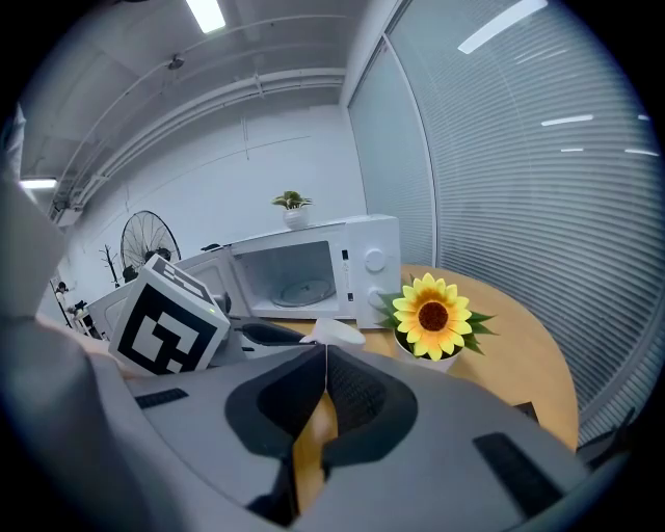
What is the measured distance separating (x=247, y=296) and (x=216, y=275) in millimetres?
117

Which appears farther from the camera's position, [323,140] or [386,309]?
[323,140]

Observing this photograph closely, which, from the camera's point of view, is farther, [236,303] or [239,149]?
[239,149]

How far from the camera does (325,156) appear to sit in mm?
1780

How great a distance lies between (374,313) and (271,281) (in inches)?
16.23

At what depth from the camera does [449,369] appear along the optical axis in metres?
0.213

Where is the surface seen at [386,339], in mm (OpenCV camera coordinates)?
(124, 161, 322)

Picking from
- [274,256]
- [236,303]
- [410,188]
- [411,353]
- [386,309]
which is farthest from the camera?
[410,188]

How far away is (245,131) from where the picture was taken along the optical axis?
155.4 centimetres

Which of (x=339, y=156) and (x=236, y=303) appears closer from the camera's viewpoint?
(x=236, y=303)

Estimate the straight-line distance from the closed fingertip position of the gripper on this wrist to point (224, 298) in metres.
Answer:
0.102

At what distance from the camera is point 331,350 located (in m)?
0.097

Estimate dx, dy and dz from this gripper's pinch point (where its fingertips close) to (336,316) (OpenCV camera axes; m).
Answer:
(0.022, 0.073, 0.285)

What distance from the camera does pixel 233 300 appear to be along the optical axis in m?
0.402

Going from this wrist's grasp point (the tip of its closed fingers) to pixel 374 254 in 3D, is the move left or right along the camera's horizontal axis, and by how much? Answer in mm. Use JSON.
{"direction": "right", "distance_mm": 85}

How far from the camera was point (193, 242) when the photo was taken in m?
1.826

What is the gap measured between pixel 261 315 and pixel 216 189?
2.155 meters

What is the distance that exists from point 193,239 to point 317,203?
184.1 centimetres

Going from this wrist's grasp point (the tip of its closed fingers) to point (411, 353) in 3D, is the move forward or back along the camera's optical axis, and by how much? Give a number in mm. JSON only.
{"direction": "forward", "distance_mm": 68}

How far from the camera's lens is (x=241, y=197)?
1.779 meters

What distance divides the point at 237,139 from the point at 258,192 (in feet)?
2.772

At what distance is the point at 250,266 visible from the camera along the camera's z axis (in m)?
0.471

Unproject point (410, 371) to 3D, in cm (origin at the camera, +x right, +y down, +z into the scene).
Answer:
(4.1, 5.3, 6.6)

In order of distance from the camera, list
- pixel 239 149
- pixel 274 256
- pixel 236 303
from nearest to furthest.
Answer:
pixel 236 303 → pixel 274 256 → pixel 239 149

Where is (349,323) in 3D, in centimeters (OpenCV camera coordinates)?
(5.0, 14.7, 39.2)

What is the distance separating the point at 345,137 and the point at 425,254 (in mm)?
1842

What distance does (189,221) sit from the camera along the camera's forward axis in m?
1.740
